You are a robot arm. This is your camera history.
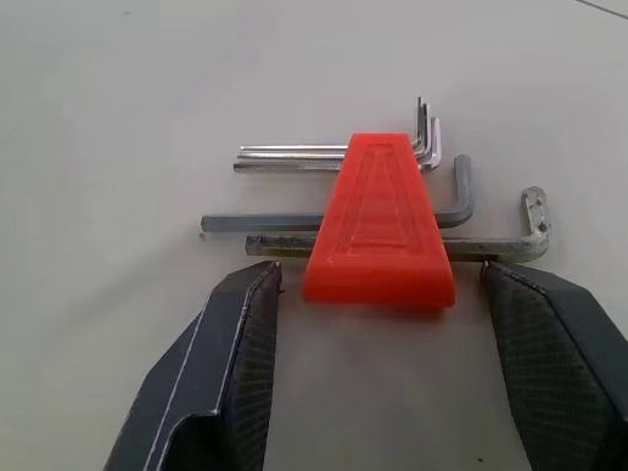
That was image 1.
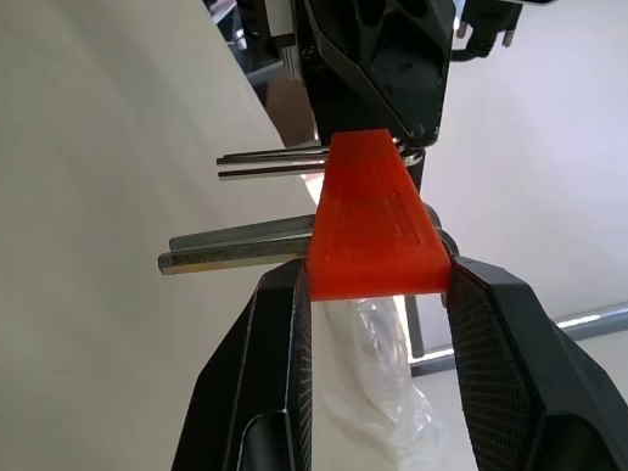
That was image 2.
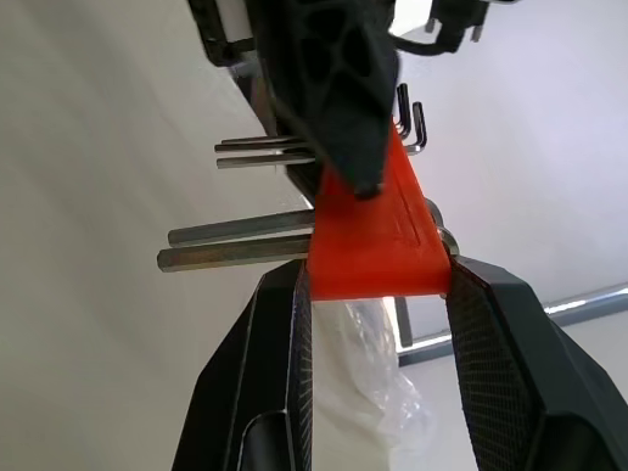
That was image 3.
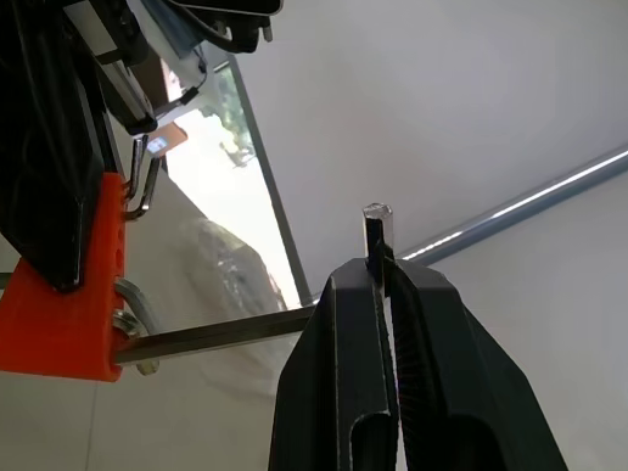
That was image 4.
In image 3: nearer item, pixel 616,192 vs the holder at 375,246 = the holder at 375,246
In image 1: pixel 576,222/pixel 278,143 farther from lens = pixel 278,143
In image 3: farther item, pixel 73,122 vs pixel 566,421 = pixel 73,122
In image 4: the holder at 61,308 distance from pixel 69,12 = 0.08 m
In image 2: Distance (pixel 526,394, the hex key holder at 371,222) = 0.05 m
